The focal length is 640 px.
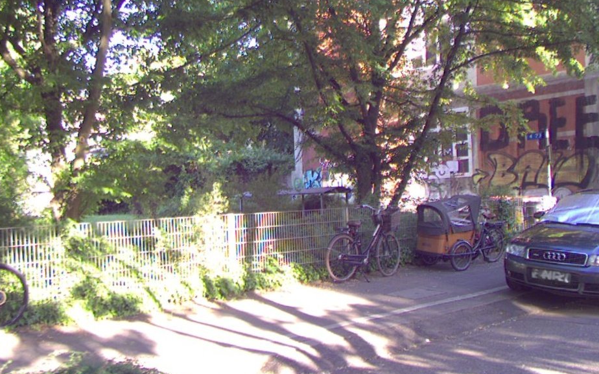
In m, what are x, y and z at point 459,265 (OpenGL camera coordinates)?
(2.69, -1.30, -11.62)

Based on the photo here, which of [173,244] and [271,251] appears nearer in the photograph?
[173,244]

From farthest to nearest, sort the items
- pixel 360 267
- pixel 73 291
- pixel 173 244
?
pixel 360 267
pixel 173 244
pixel 73 291

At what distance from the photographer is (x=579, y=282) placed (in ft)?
28.1

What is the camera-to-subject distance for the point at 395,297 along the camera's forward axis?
8.93 m

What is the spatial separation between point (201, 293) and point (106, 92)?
3897mm

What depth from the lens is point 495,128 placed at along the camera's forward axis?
66.2 feet

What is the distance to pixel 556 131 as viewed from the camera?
19006mm

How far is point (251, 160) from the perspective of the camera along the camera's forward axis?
27.0 meters

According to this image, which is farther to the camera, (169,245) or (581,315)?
(169,245)

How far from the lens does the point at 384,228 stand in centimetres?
1088

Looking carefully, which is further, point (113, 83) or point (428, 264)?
point (428, 264)

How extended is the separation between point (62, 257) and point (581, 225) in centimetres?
678

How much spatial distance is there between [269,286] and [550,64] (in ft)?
34.0

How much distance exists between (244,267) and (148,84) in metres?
3.45

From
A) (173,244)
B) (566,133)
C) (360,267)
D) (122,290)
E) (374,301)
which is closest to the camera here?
(122,290)

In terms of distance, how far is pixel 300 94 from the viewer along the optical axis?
1593cm

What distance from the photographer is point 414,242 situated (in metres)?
12.4

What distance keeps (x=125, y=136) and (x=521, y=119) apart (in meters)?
11.3

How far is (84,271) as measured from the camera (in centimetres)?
754

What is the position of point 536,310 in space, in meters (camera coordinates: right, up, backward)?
(2.95, -1.52, -8.68)

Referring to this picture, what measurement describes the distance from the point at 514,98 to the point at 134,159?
1302 centimetres

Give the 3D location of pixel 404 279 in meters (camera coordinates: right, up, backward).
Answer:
(1.61, -1.40, -10.54)
